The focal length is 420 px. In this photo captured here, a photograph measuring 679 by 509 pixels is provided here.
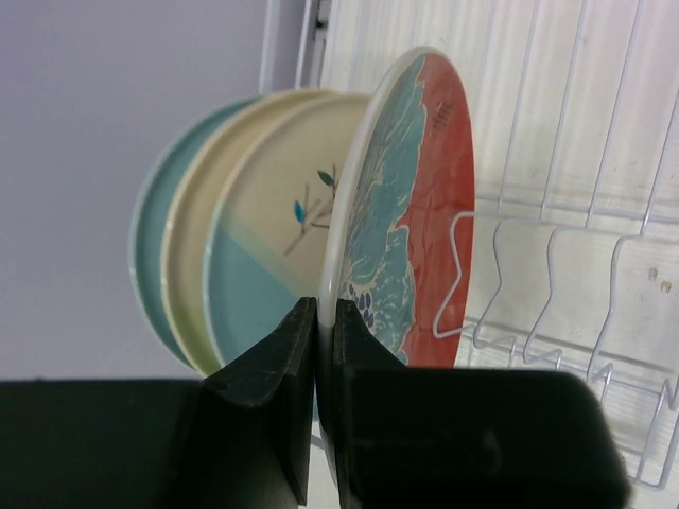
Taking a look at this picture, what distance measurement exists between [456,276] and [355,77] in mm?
211

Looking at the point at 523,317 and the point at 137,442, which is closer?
the point at 137,442

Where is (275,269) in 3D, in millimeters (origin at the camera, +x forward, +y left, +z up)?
(228, 37, -5)

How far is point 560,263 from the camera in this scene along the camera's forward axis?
11.89 inches

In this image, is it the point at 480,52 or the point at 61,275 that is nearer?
the point at 61,275

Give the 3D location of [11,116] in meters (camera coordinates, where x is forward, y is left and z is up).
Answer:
(0.242, 0.196, 0.085)

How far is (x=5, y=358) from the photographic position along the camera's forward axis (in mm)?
271

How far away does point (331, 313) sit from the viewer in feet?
0.41

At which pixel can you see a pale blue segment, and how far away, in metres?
(255, 295), 0.223 metres

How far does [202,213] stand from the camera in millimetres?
217

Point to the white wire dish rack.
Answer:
(561, 212)

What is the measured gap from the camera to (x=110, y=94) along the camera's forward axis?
0.937ft

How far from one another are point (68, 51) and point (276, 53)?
0.641 ft

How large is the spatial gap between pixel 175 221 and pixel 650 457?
13.46 inches

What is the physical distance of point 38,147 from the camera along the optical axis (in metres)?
0.26

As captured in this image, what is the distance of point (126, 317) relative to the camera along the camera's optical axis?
0.34 m

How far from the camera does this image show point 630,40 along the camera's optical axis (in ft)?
0.89

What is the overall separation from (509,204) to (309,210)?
0.17m

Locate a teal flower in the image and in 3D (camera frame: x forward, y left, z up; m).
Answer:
(300,212), at (0.233, 0.023, 0.027)

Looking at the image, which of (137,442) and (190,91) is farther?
(190,91)
